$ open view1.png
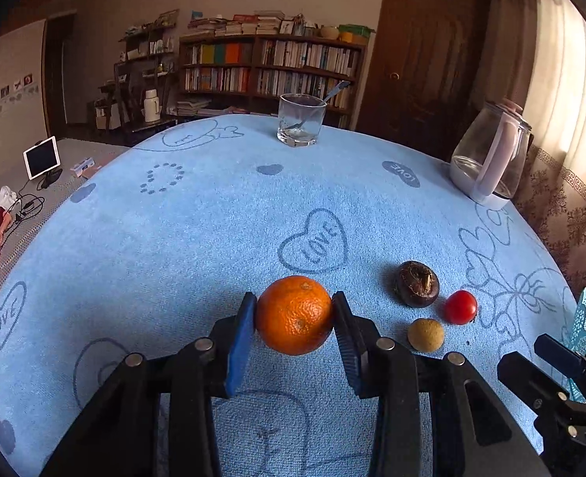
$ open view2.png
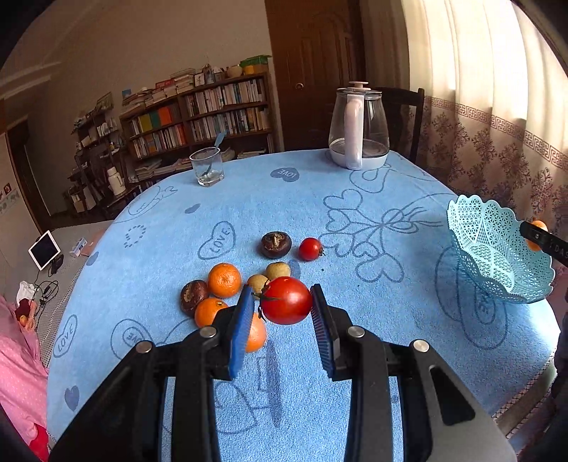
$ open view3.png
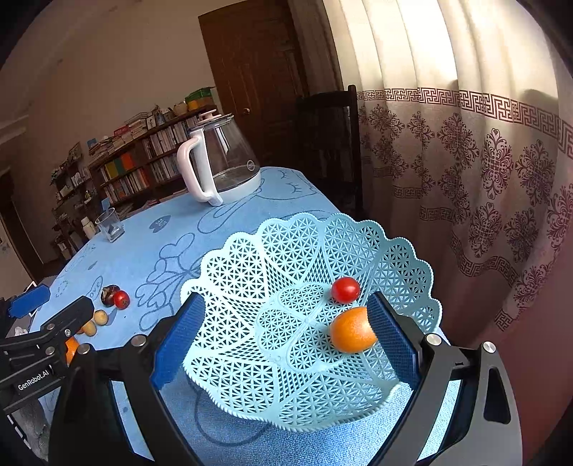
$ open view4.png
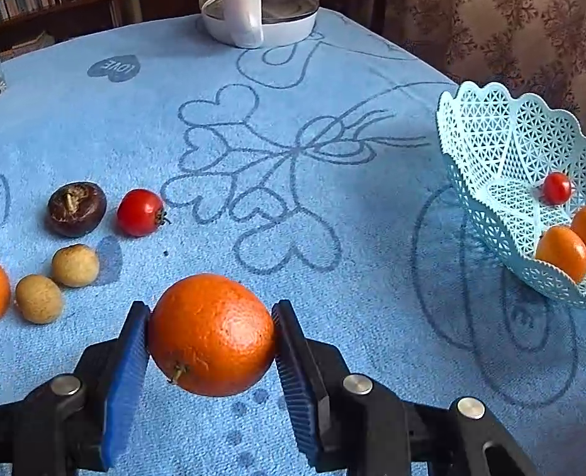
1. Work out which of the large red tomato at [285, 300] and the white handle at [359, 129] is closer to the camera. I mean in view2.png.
The large red tomato is in front.
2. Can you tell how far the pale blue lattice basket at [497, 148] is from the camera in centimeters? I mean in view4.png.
I'd estimate 29.1 cm.
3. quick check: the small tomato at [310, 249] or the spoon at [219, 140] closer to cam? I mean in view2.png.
The nearer one is the small tomato.
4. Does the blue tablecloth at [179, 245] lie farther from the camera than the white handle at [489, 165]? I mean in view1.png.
Nope
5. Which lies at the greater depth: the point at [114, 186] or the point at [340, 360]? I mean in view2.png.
The point at [114, 186] is further away.
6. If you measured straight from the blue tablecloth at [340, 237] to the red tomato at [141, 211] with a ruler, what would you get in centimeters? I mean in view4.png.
Close to 12.1 cm.
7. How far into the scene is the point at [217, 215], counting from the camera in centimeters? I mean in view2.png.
Its depth is about 37.3 cm.
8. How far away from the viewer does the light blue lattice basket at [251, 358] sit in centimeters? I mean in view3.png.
16.8 cm or so.
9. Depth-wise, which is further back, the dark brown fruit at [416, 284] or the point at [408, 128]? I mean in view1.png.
The point at [408, 128] is further away.
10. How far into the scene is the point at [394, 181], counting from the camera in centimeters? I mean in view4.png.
Depth: 27.4 cm.
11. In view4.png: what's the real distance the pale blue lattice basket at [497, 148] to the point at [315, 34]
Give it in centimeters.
About 28.5 cm.
